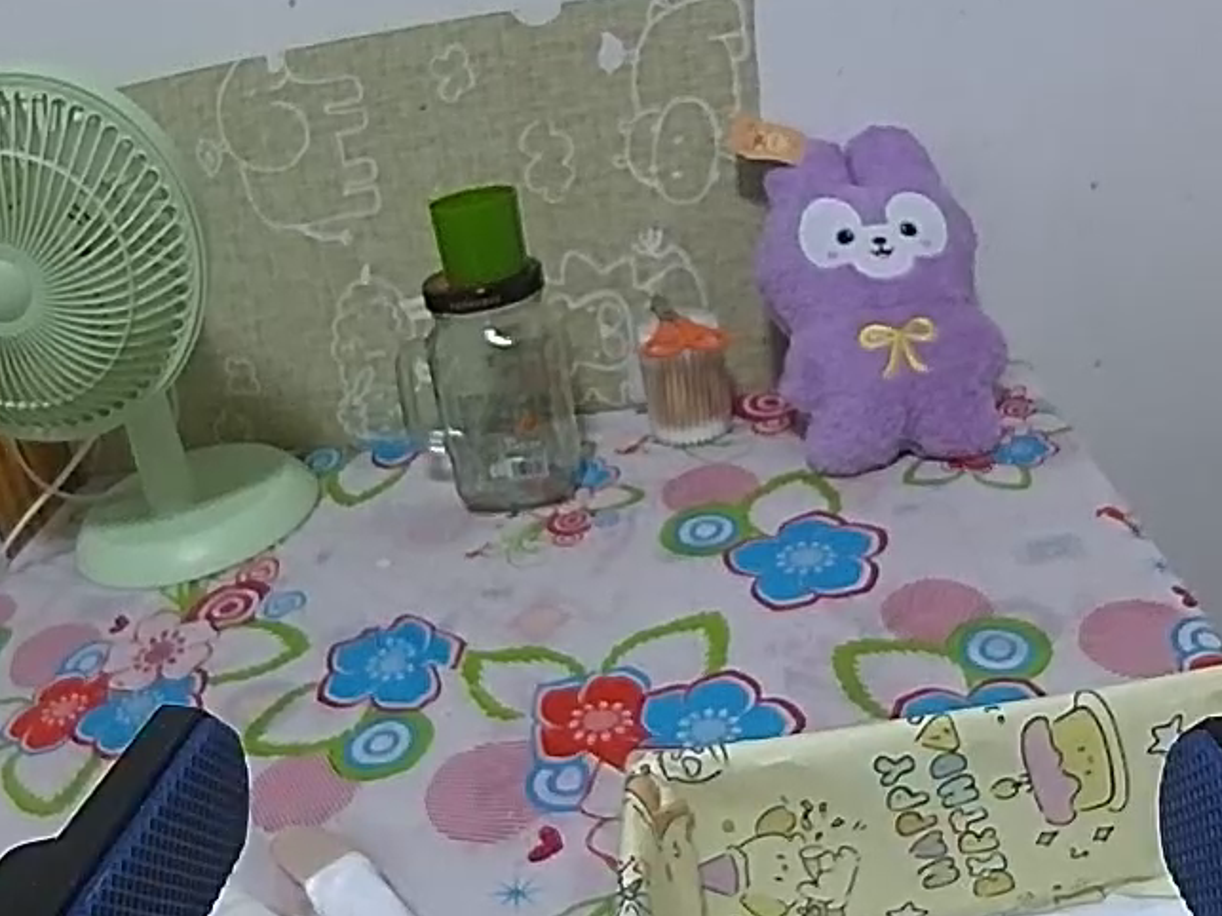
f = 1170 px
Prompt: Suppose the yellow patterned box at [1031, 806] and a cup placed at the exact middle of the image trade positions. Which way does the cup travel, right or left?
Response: right

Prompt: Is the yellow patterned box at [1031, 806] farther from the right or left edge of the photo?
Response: left

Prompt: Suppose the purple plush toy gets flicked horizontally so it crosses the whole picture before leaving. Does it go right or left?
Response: left

